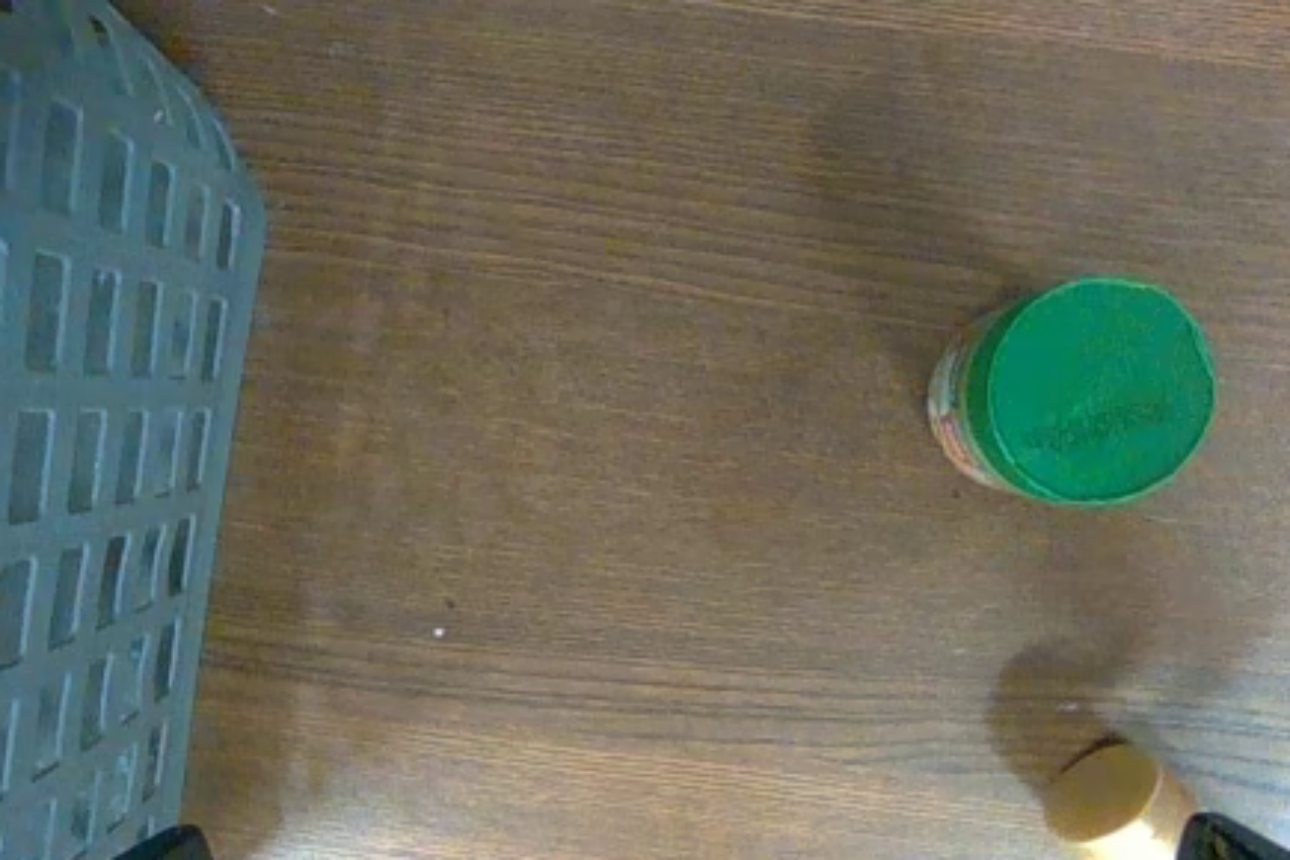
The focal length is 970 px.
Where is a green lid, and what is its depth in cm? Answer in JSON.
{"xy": [1092, 372], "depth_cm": 27.6}
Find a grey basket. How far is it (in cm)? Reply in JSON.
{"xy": [10, 212], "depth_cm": 20.9}
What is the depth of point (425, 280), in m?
0.360
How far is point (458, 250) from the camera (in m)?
0.358
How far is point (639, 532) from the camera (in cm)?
36.8
